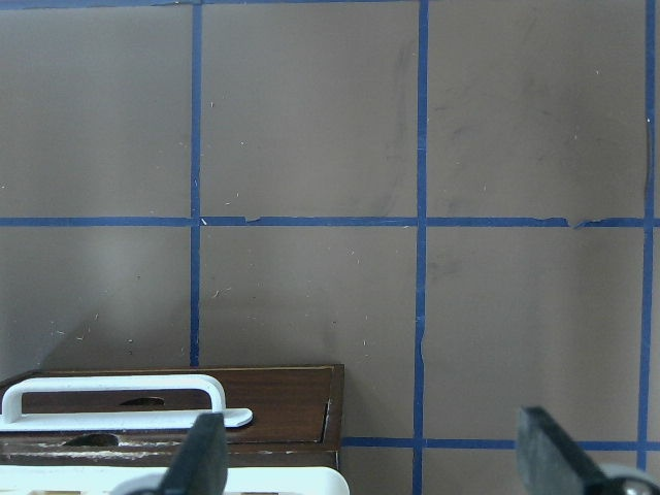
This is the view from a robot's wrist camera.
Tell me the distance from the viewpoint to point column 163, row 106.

about 20.3in

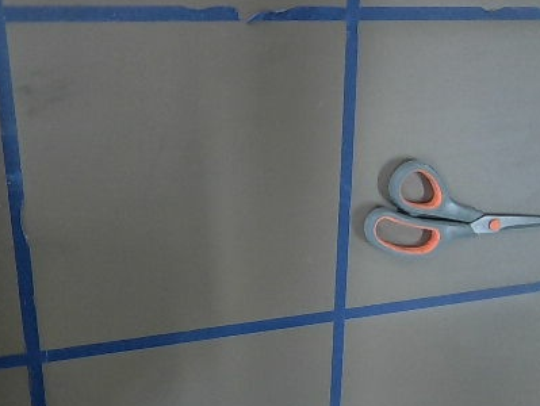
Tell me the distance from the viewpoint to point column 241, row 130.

about 17.8in

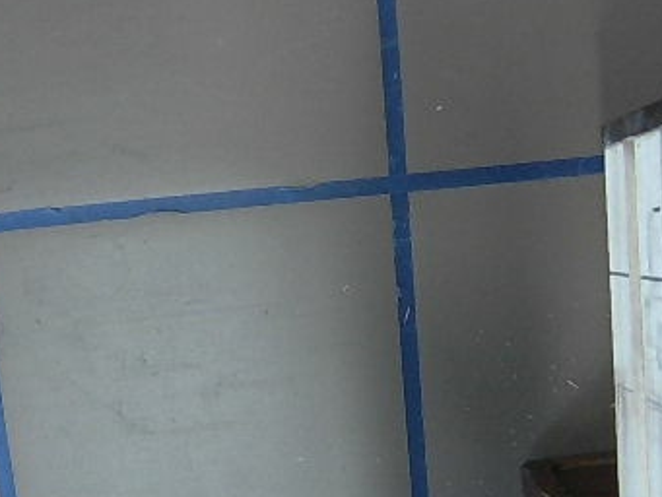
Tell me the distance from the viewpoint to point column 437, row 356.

about 20.1in

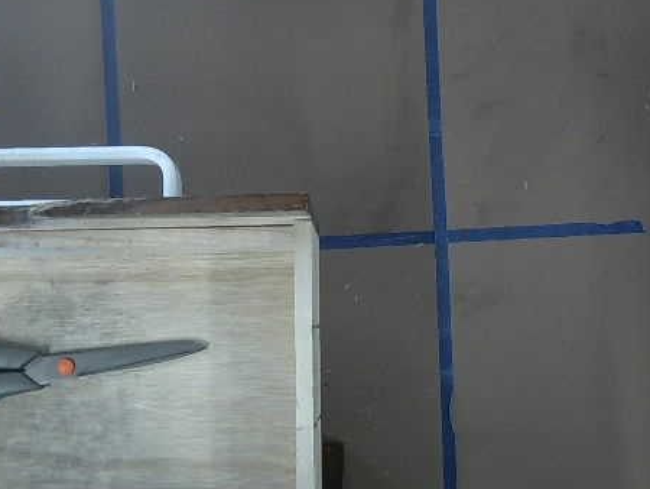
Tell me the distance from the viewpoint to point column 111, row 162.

about 15.1in

